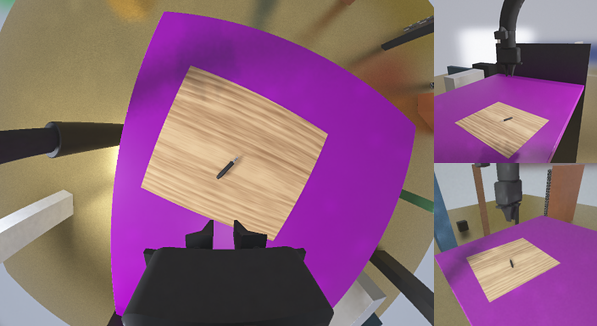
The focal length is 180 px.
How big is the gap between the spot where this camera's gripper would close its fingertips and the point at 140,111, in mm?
276

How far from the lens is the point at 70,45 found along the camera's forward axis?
106.5cm

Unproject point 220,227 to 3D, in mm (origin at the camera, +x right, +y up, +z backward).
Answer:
(8, -133, -358)

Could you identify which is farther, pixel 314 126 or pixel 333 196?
pixel 333 196

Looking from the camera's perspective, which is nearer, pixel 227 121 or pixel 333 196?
pixel 227 121

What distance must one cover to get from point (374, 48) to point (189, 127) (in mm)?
2030

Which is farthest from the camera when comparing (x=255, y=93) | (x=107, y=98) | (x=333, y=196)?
(x=107, y=98)

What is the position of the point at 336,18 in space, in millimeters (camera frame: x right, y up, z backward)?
(1079, 1300, -1015)

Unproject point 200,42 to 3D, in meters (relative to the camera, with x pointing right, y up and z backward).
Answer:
(-0.032, 0.230, -0.297)

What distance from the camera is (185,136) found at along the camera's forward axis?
1.073ft

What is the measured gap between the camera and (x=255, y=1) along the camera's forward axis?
40.37 inches

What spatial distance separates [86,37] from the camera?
41.77 inches

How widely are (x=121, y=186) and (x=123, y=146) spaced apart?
86 mm

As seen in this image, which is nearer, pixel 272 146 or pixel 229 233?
pixel 272 146

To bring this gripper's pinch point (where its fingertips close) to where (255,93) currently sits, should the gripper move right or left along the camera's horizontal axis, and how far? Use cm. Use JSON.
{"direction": "right", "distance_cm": 6.5}

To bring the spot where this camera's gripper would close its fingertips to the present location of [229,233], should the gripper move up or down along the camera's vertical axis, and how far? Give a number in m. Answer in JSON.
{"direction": "down", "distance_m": 0.091}

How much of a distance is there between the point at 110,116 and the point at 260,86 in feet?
4.14

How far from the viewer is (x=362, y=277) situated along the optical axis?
0.87m

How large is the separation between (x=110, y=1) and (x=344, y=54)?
6.982 ft

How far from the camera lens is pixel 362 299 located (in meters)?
0.69

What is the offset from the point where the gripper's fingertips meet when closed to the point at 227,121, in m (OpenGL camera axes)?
(0.013, 0.130, -0.170)

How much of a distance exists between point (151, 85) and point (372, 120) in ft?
1.63

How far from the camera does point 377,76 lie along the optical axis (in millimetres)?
1095

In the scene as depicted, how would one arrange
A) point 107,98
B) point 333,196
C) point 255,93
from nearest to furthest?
point 255,93 < point 333,196 < point 107,98

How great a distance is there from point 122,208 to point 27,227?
125.9 centimetres

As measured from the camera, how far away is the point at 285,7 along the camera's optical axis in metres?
1.03

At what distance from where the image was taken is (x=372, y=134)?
0.32m
